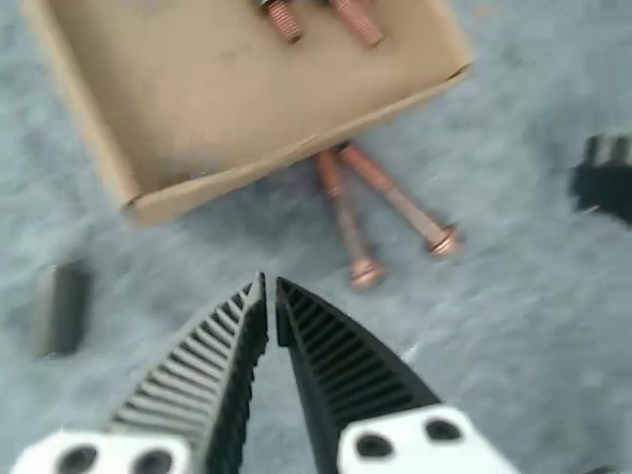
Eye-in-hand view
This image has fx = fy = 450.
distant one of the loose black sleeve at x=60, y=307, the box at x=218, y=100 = The box
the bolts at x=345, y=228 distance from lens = 20.4 cm
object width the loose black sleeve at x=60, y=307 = 1.9 cm
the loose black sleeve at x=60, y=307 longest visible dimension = 3.5 cm
